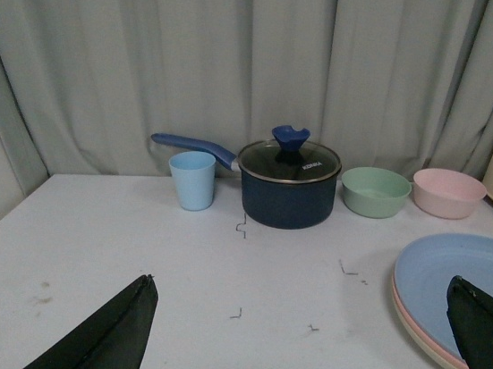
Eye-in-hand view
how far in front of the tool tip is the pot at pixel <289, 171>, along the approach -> 0.417 meters
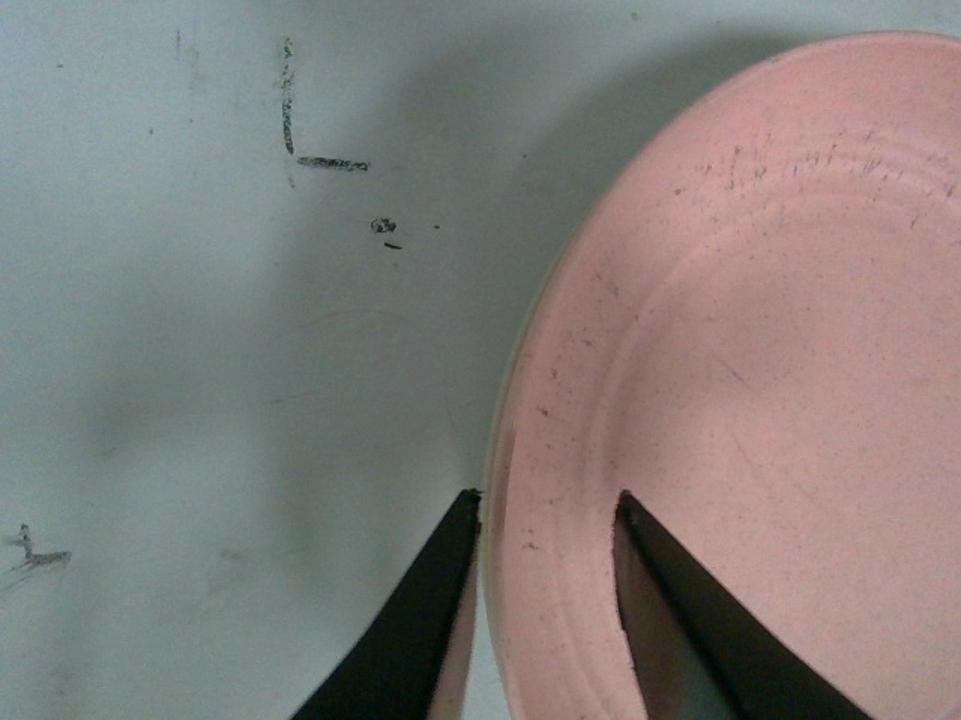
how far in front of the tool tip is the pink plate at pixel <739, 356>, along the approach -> 0.062 meters
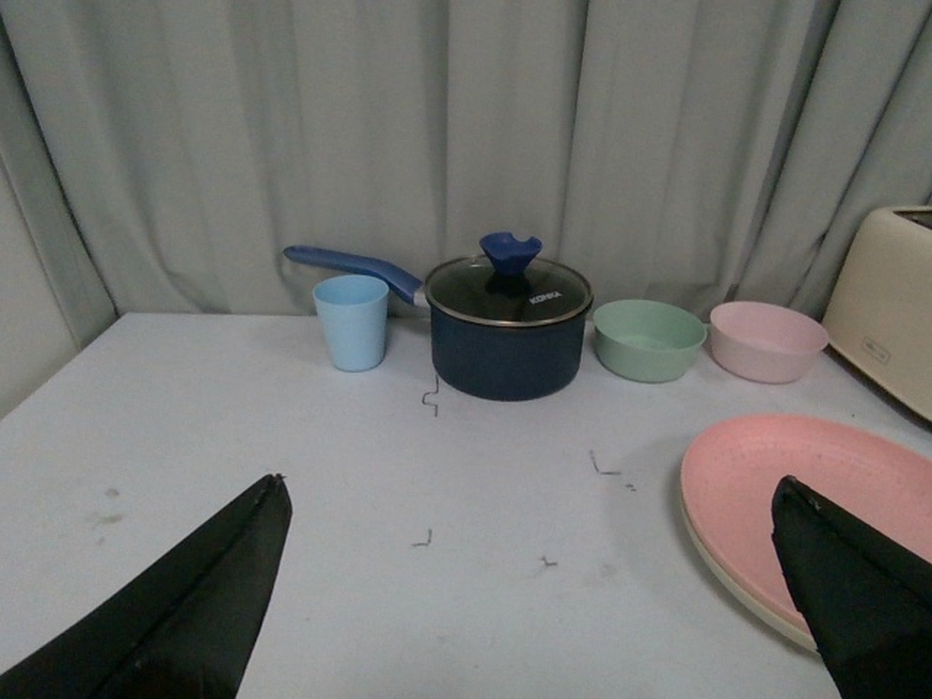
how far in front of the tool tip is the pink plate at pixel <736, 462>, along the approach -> 0.291 meters
